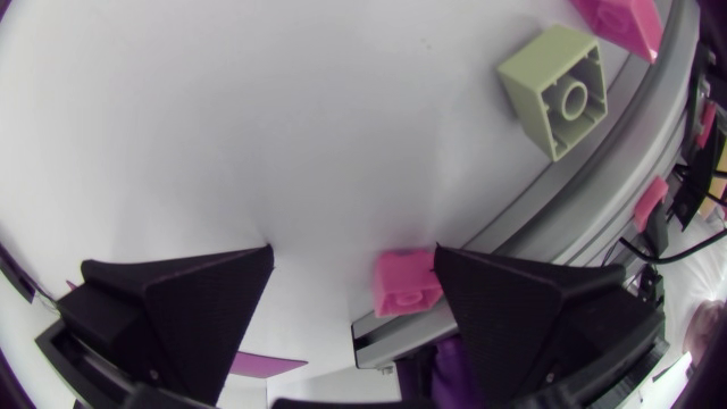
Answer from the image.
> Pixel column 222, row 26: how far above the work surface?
roughly 0 millimetres
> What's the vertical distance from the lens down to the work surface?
roughly 73 millimetres
